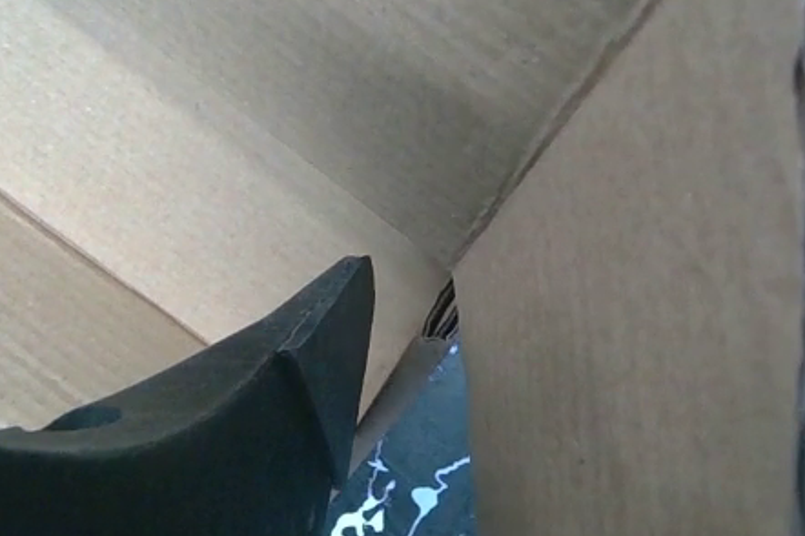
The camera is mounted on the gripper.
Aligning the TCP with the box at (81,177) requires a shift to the left.
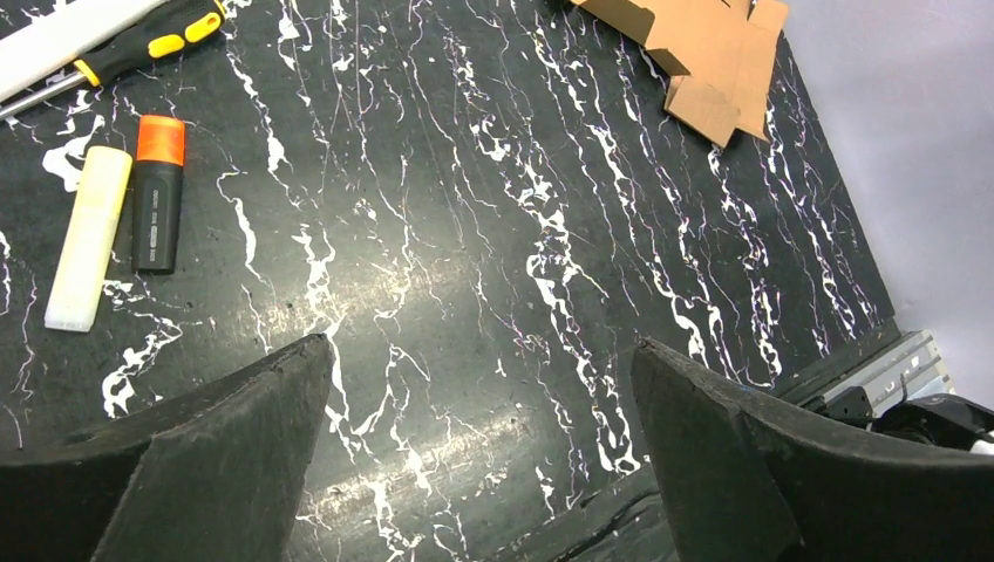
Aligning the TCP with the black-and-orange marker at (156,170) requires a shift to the left.
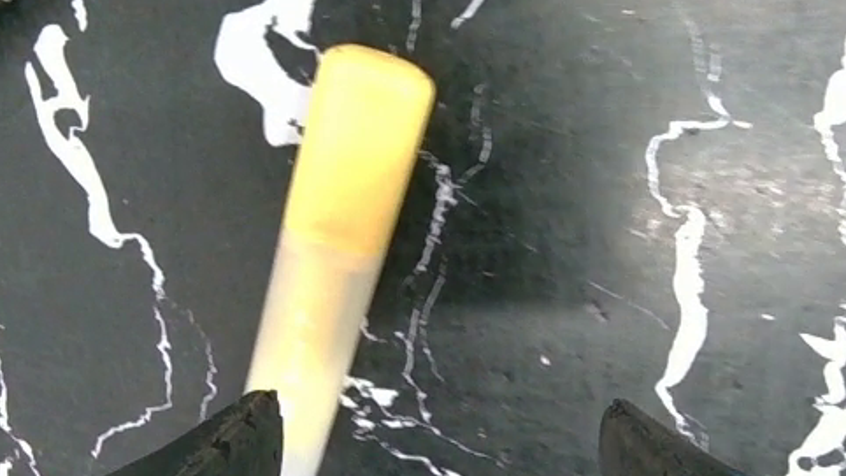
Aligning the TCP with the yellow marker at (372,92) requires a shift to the left.
